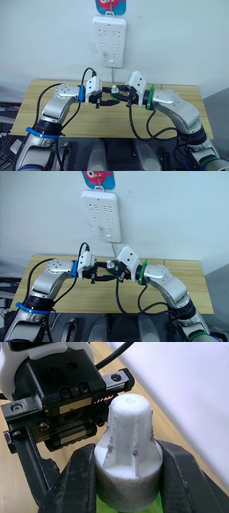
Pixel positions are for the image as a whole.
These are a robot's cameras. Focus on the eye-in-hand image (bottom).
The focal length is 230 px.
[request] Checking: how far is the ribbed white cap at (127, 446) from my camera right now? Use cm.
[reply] Somewhere near 7.8 centimetres.
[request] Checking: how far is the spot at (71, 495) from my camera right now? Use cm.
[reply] Somewhere near 6.4 centimetres.
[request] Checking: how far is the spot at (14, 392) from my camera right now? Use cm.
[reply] Somewhere near 14.7 centimetres.
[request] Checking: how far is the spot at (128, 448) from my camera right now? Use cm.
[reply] Somewhere near 7.8 centimetres.
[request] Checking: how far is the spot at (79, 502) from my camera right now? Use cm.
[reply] Somewhere near 6.2 centimetres.
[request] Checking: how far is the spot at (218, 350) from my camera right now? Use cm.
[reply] Somewhere near 31.0 centimetres.
